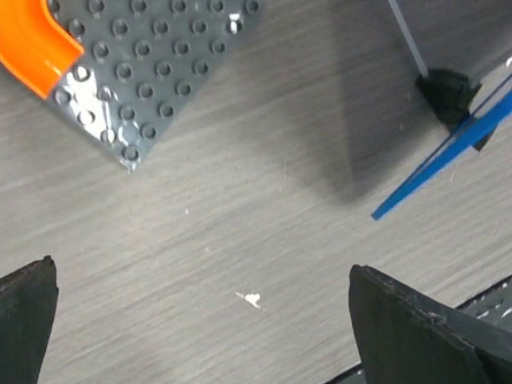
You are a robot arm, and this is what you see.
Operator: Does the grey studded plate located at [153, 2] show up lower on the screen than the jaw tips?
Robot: no
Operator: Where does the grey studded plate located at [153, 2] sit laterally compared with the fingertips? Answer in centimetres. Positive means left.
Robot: 2.8
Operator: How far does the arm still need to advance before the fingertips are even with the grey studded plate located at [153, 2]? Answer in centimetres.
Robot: 18.1
